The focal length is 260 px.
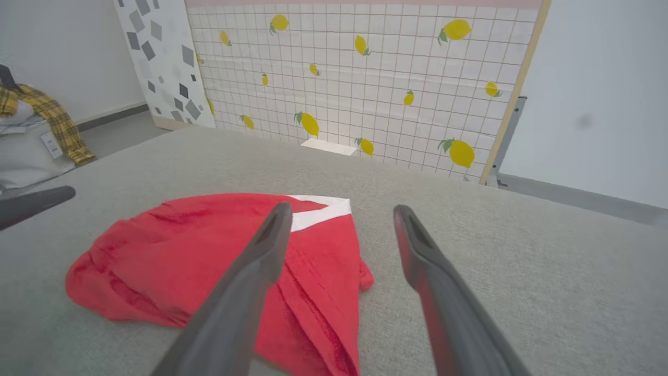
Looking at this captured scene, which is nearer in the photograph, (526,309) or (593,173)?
(526,309)

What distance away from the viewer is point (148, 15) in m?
1.14

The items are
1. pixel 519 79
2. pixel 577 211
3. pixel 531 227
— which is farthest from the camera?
pixel 519 79

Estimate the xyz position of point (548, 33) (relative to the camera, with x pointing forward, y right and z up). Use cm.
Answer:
(71.4, 61.2, 44.0)

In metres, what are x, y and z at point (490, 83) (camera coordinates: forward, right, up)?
(0.718, 0.437, 0.290)

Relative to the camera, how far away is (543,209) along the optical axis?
353 millimetres

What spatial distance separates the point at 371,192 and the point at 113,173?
431 mm

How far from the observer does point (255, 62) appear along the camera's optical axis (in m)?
1.02

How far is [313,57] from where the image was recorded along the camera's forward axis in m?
0.91

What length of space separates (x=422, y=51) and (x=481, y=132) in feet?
1.00

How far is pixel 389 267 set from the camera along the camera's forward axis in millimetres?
260

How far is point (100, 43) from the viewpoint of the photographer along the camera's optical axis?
60.27 inches

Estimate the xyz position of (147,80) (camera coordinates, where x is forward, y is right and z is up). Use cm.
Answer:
(137.2, -100.9, 57.8)

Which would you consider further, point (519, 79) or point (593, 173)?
point (593, 173)

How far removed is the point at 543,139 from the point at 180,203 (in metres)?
1.06

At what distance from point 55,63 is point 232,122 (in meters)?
1.16

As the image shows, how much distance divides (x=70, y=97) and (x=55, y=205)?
5.694 ft

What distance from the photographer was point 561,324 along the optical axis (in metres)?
0.21

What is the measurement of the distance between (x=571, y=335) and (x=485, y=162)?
71.6 centimetres

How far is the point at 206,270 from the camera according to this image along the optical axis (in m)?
0.22

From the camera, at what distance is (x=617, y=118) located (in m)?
0.74

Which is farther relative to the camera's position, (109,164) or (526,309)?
(109,164)

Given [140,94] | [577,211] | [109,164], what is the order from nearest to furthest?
[577,211]
[109,164]
[140,94]
